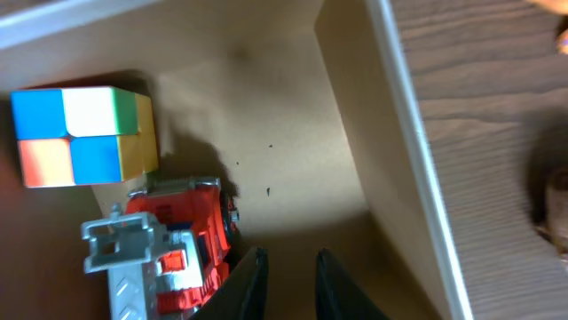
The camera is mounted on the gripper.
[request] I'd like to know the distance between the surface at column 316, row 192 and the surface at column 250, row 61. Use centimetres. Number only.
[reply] 10.2
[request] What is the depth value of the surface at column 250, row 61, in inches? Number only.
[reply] 7.7
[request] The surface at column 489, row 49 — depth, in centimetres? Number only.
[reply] 20.7
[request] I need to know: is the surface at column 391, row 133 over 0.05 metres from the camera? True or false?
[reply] true
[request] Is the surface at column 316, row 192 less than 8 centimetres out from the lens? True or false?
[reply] false
